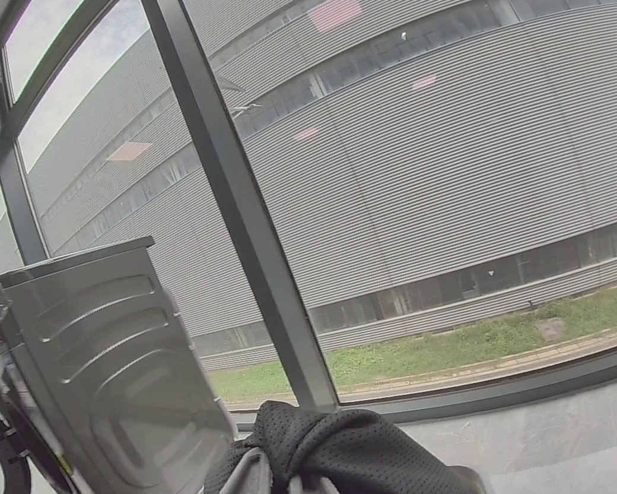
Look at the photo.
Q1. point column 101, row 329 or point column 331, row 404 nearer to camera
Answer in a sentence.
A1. Of the two, point column 101, row 329 and point column 331, row 404, the one nearest the camera is point column 101, row 329.

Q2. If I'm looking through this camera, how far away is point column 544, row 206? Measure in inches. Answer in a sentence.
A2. The camera sees point column 544, row 206 at a depth of 30.6 inches.

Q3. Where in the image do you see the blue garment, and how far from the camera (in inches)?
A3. The camera can't see the blue garment from here.

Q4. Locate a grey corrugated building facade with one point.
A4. column 435, row 127

